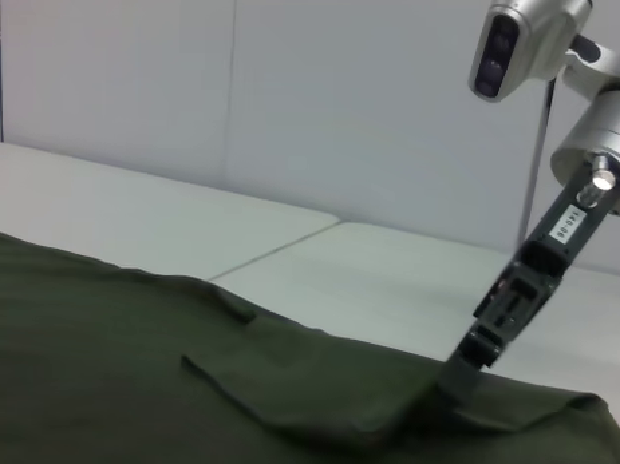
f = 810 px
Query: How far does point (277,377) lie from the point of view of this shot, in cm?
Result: around 52.7 cm
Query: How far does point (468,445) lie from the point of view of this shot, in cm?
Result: around 47.1 cm
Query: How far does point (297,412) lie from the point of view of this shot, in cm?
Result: around 48.5 cm
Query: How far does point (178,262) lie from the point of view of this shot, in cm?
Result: around 74.3 cm
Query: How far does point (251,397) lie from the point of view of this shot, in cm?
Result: around 49.6 cm
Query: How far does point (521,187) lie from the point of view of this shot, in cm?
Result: around 88.5 cm
